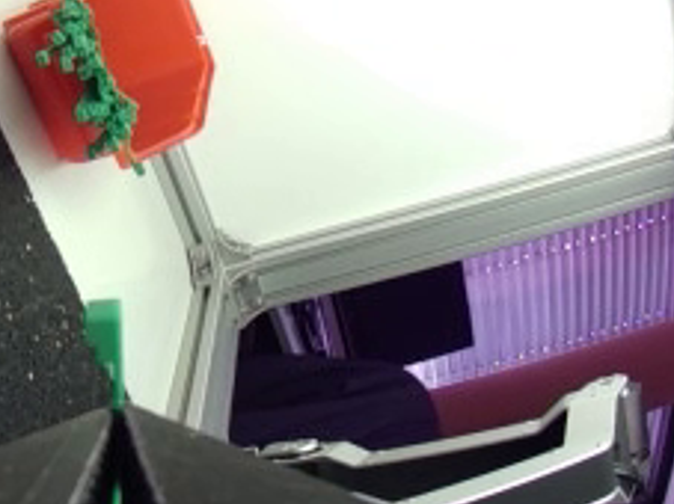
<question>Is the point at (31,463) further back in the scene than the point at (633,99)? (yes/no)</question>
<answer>No.</answer>
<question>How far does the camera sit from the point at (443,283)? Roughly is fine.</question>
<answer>About 2.16 m.</answer>
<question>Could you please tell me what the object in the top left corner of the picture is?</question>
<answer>It is a red plastic container with a bumpy green plant-like item on it.</answer>
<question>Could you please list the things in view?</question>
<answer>Red container, green bumpy item, metal frame, white panels, gripper fingers</answer>
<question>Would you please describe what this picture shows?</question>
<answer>A tilted close-up view shows a red container with something green and bumpy on it, near white panels joined by metal framing, with a purple-lit area beyond and dark gripper fingers at the bottom edge.</answer>
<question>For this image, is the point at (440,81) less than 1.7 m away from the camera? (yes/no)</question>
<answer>Yes.</answer>
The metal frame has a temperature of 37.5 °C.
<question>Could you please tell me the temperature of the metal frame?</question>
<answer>37.5 °C</answer>
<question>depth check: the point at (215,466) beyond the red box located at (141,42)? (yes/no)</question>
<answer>No.</answer>
